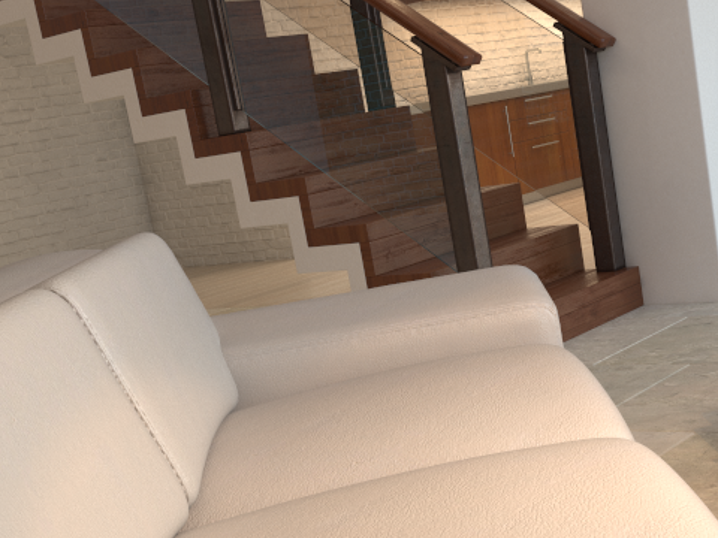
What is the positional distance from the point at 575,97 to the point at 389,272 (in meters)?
1.04

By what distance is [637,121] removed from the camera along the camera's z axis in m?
5.00

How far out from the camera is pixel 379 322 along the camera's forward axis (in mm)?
2733

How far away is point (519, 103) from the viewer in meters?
5.27

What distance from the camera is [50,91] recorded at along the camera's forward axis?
9.79 meters

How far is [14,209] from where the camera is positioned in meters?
9.50

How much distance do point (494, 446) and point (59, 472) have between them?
0.72 metres

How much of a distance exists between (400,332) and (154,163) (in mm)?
7769

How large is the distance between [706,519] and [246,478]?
0.85 metres

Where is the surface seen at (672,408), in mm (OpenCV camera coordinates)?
(855, 380, 3490)

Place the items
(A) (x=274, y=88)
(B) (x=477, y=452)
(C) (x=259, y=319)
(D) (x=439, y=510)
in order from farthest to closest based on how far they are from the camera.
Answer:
(A) (x=274, y=88) → (C) (x=259, y=319) → (B) (x=477, y=452) → (D) (x=439, y=510)

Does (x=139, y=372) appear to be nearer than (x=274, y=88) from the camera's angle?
Yes

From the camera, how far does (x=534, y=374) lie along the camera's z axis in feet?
7.23

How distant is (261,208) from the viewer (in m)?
4.98

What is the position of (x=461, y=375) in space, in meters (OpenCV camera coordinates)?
(0.18, 0.19, 2.28)

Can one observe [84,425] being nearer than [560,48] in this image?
Yes

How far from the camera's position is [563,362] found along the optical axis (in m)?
2.27

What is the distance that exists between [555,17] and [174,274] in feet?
9.23

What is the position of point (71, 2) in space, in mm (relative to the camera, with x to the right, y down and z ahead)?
(-1180, -1091, 5651)

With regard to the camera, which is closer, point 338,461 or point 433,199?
point 338,461

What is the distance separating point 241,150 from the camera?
499cm

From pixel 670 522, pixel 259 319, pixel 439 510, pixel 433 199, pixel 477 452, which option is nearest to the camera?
pixel 670 522

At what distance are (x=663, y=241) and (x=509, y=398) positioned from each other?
3.10 metres
